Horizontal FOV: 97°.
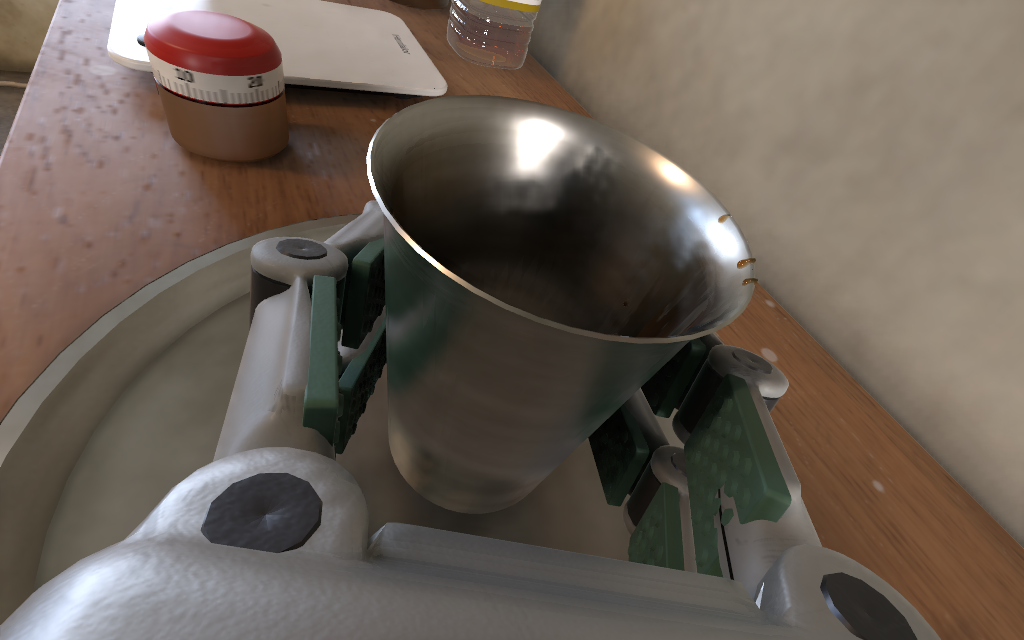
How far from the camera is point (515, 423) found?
0.089m

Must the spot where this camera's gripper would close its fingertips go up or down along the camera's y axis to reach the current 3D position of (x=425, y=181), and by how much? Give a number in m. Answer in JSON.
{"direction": "up", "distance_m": 0.037}

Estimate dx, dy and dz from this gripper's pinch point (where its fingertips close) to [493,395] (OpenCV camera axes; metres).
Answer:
(-0.002, 0.009, -0.047)

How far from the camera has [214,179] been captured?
24.8cm

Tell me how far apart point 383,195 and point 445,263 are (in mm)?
58

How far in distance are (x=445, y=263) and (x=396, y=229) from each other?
0.216 ft

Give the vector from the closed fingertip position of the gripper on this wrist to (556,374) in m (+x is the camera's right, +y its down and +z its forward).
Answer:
(0.009, 0.004, -0.055)

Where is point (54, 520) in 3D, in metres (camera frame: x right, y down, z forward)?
(-0.130, 0.057, 0.129)

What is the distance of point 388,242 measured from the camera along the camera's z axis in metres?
0.080

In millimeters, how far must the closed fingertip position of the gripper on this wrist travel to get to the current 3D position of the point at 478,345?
56

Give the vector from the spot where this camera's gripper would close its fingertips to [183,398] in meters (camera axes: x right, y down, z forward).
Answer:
(-0.116, 0.023, 0.034)

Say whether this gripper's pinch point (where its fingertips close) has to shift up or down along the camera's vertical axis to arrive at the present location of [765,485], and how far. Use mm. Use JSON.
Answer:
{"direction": "down", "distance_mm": 17}

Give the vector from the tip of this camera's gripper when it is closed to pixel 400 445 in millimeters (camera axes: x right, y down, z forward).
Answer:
(-29, 30, -3)

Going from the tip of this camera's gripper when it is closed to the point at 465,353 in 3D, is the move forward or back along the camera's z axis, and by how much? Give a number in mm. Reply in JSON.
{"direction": "back", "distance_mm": 53}

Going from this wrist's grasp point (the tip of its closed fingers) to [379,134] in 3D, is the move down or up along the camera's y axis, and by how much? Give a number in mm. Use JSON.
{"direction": "up", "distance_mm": 39}

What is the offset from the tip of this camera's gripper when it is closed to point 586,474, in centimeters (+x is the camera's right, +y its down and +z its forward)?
(3.2, 5.8, 5.6)

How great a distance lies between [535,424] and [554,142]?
71 millimetres

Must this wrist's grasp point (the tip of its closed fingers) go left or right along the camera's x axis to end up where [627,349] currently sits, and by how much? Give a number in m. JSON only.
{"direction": "right", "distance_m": 0.019}

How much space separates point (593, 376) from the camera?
2.96 inches

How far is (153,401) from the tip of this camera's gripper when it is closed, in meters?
0.130
